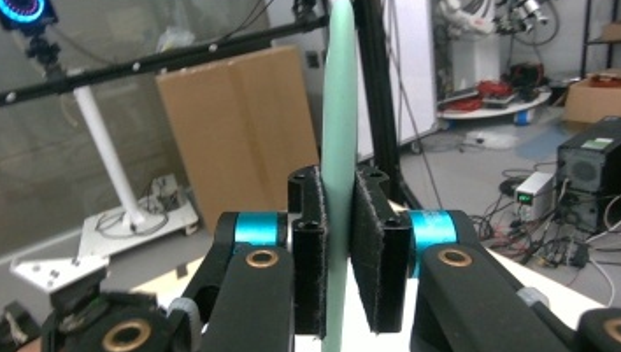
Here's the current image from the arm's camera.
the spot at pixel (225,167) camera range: 79.6 inches
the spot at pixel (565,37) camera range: 114.7 inches
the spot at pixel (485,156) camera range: 93.8 inches
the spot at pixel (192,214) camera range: 86.1 inches
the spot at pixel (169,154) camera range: 98.2 inches
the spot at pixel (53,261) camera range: 14.9 inches
